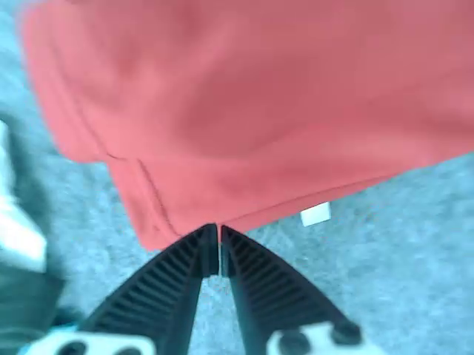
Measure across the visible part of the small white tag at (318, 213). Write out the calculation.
Actual size: about 1.6 cm
Edge pixels: (301, 219), (330, 210)
Size in pixels = sqrt((330 - 301)^2 + (219 - 210)^2) = 30 px
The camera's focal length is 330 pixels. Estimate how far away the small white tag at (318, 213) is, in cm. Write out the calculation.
Depth = focal length * actual size / size in pixels = 330 * 1.6 / 30 = 17.6 cm
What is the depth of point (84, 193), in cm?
18.1
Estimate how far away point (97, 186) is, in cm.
18.0
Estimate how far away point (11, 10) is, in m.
0.160
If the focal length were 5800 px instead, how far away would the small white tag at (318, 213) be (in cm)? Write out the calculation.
Depth = focal length * actual size / size in pixels = 5800 * 1.6 / 30 = 309.3 cm
